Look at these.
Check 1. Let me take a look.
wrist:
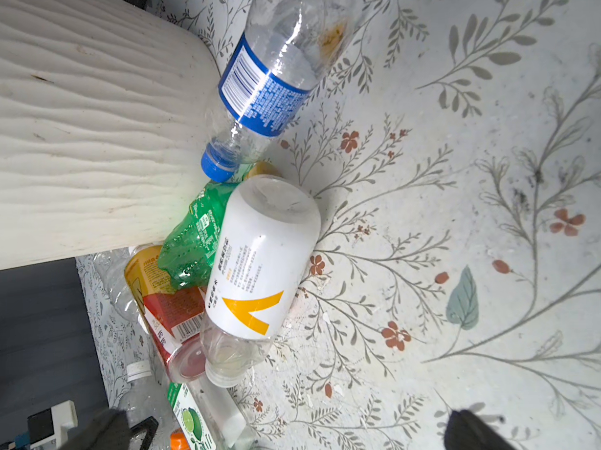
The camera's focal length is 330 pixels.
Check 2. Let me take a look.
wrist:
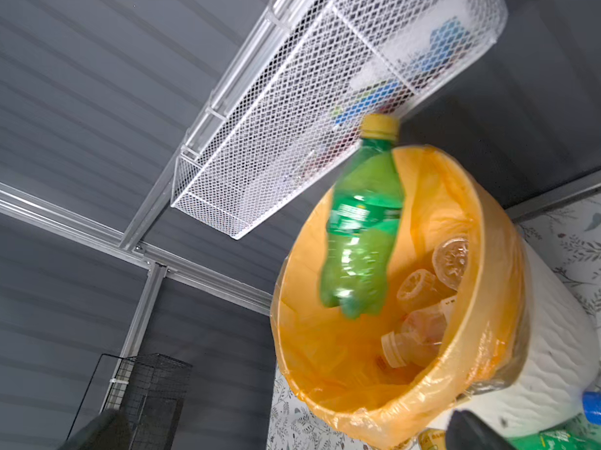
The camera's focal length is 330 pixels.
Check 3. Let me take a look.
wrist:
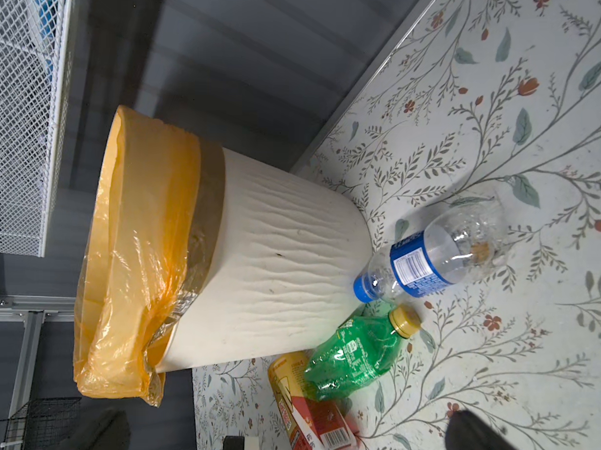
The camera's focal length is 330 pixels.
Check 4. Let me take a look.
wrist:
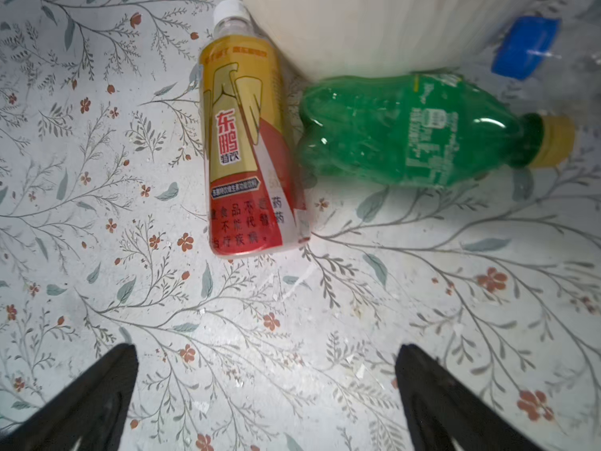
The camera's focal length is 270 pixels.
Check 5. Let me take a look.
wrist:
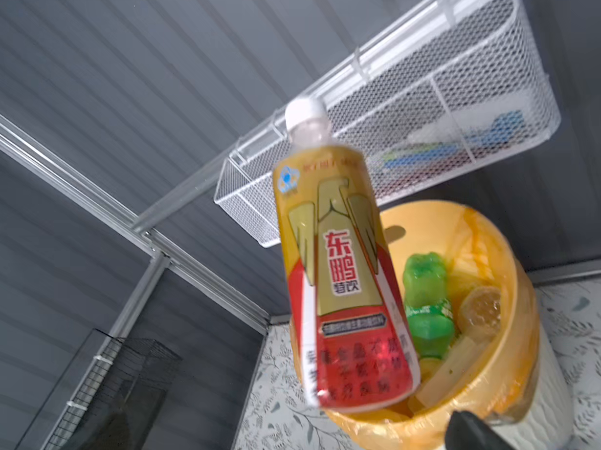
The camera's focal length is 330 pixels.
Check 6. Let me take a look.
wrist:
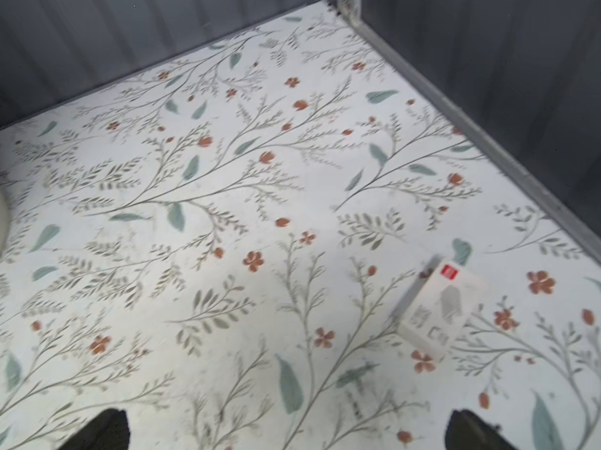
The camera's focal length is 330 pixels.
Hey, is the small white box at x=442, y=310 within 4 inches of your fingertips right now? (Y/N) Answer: N.
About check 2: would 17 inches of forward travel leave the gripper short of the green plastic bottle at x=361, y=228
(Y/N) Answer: N.
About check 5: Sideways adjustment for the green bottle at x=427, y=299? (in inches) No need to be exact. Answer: Just about 7 inches right.
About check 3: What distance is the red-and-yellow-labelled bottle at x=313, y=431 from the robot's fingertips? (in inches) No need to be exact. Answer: Around 13 inches, I'd say.
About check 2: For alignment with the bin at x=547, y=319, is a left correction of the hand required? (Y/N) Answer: N.
